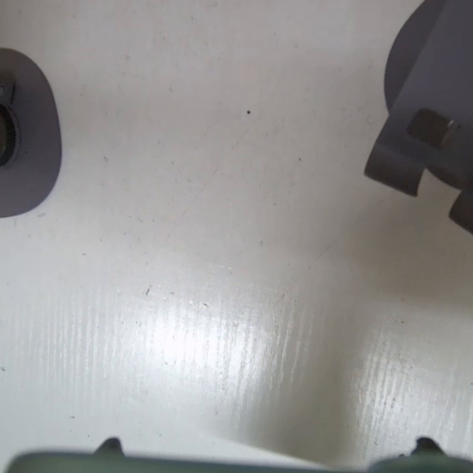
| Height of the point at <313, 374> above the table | 0.0 cm |
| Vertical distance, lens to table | 17.4 cm |
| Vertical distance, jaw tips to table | 8.8 cm |
